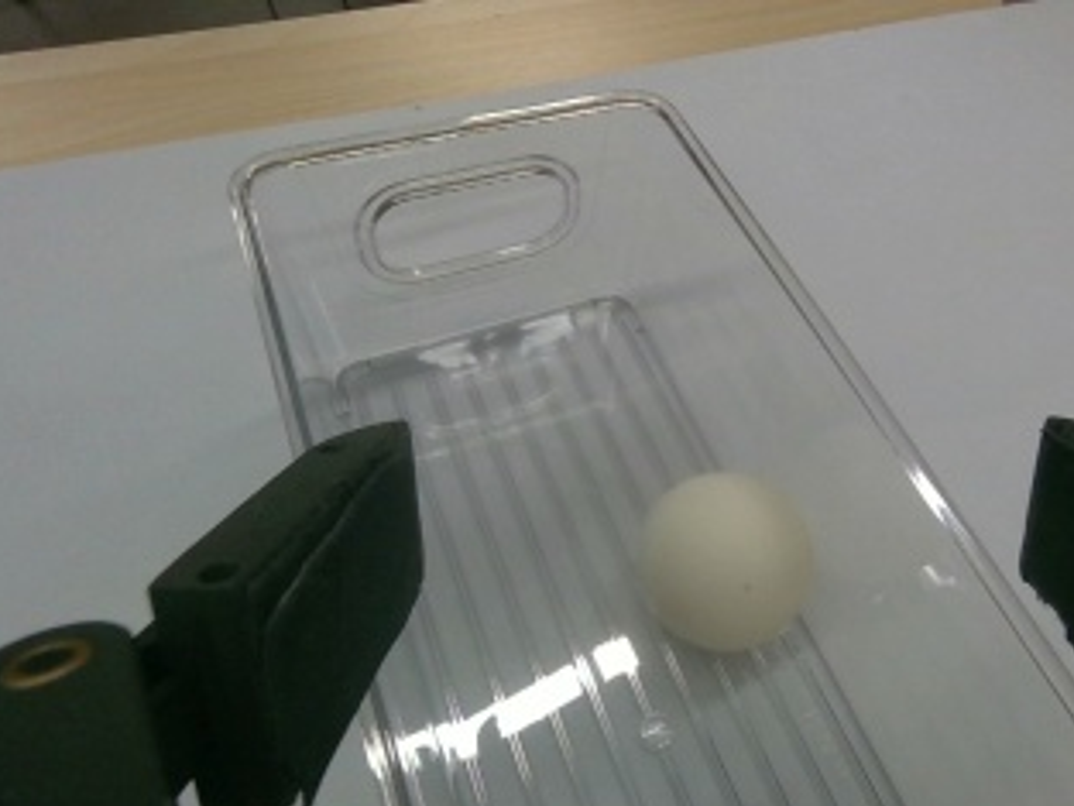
From the camera, how far is the white ball? A rough figure will do. Tell me briefly.
Answer:
The white ball sits about 16 cm away.
i wonder if the white ball is wider than 7 cm
True or false?
Answer:
False.
